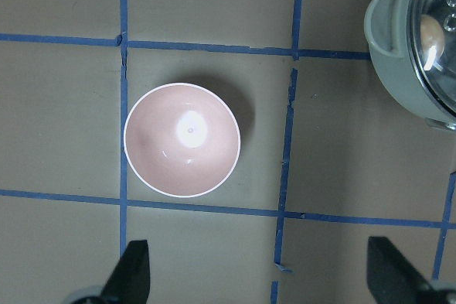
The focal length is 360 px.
What lateral correction lines the TCP up with the pot at column 401, row 49? In inches, please. Use signs: + is right. -> 6
What forward distance along the tool axis separates the fingertips from the pot at column 401, row 49? In inches, please. -> 9
in gripper frame, up/down to the pot at column 401, row 49? In inches, please. Count up as positive. -> 4
